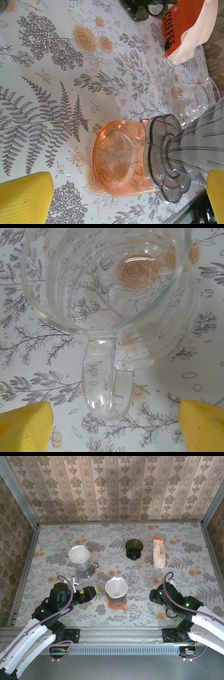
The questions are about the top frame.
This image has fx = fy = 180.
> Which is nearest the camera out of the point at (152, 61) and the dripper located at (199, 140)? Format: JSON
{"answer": "dripper located at (199, 140)"}
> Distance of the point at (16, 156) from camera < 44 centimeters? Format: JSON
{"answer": true}
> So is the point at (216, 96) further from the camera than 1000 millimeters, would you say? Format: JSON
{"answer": false}
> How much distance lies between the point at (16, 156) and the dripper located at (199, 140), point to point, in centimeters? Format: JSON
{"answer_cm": 17}
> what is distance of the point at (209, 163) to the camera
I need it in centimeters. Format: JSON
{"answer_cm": 13}
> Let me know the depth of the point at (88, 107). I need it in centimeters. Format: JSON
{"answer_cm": 25}
